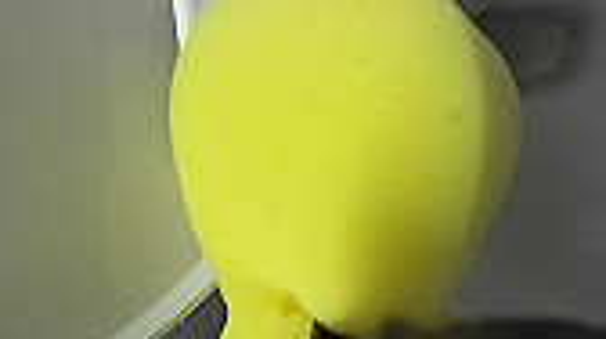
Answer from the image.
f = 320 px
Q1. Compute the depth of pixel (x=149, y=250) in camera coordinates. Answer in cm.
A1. 20.2 cm.

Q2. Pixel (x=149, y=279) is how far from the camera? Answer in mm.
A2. 202 mm.

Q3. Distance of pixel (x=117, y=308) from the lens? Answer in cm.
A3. 19.2 cm.

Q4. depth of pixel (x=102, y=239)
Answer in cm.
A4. 18.6 cm.

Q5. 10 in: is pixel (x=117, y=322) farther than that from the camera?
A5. No.

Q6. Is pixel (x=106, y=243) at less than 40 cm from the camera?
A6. Yes.

